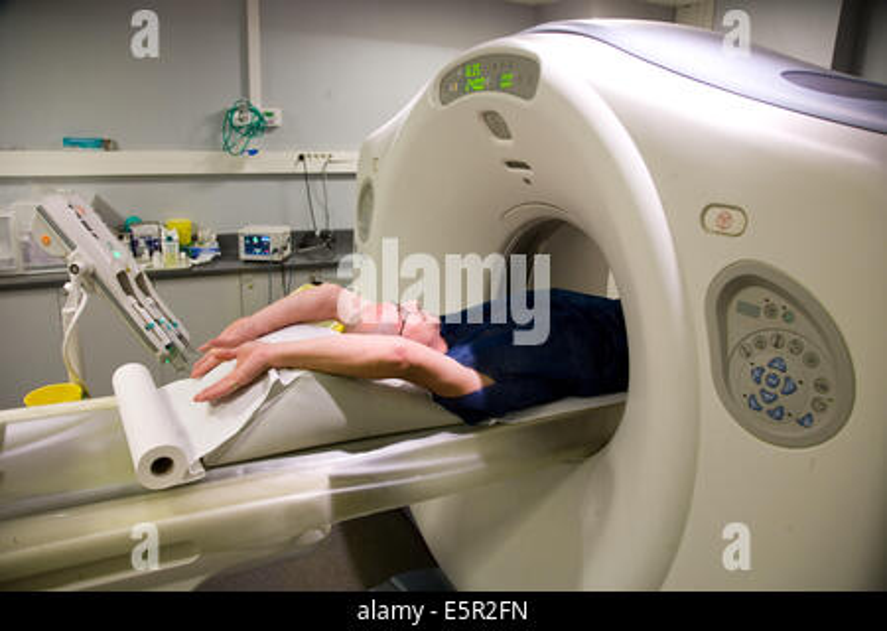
1. How far is the white paper roll at x=154, y=430 from the paper sheet on table at x=188, y=420 in m? Round it.
I get 0.2 meters.
